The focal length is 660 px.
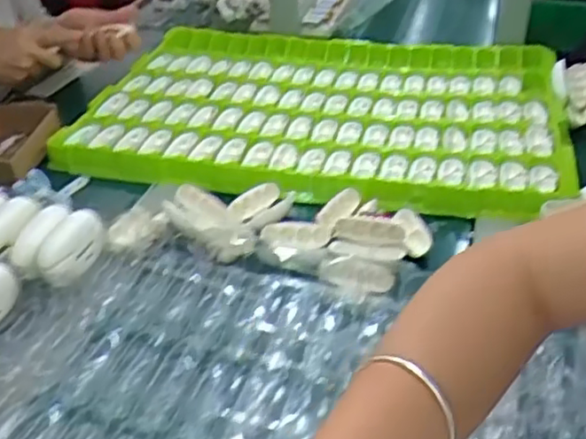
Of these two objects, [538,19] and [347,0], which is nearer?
[538,19]

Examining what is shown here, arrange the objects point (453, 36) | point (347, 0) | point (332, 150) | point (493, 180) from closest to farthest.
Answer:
point (493, 180) → point (332, 150) → point (347, 0) → point (453, 36)

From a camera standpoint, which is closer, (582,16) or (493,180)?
(493,180)

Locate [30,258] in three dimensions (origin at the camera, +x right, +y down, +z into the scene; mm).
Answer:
(-213, 32, 539)

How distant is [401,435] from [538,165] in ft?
1.657

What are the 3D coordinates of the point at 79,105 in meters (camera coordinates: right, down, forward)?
(-0.374, -0.199, 1.158)

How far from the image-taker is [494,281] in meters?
0.325

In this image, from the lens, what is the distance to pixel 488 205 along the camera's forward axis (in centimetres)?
67.3

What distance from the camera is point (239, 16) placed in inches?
48.30

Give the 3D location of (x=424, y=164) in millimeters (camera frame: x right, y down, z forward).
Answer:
(146, -62, 727)

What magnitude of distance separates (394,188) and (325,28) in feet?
1.710

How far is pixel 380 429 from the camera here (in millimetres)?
282

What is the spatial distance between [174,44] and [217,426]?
0.753 meters

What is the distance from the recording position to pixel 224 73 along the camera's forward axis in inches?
37.49

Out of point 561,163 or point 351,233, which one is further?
point 561,163

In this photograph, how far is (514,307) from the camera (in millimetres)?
324

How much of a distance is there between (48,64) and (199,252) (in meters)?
0.382

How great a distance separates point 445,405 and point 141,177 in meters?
0.525

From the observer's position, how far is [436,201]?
681mm

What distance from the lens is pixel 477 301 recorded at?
321mm

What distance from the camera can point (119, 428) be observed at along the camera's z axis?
455 millimetres

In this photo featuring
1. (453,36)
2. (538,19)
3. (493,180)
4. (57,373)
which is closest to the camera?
(57,373)

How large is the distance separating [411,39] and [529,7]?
753 mm
